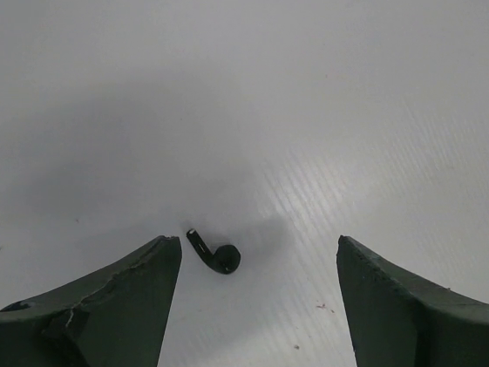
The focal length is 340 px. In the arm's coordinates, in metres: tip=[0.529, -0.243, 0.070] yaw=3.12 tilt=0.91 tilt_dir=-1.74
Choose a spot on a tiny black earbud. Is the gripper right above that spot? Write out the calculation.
Tiny black earbud: pixel (223, 261)
Going straight down, the gripper lands at: (243, 236)
Error right in the picture ≈ -0.012 m
Error up in the picture ≈ -0.013 m
Picture right, in the arm's axes = (cos(yaw), sin(yaw)) = (cos(3.12), sin(3.12)) = (-1.000, 0.022)
Picture up, in the arm's axes = (-sin(yaw), cos(yaw)) = (-0.022, -1.000)
Move = error right × picture right + error up × picture up = -0.012 × (-1.000, 0.022) + (-0.013) × (-0.022, -1.000) = (0.012, 0.013) m
New position = tip + move = (0.529, -0.243) + (0.012, 0.013) = (0.541, -0.230) m
Length of the move = √(0.012² + 0.013²) = 0.018 m
Lined up (within 0.02 m)? 0.018 < 0.02, so yes
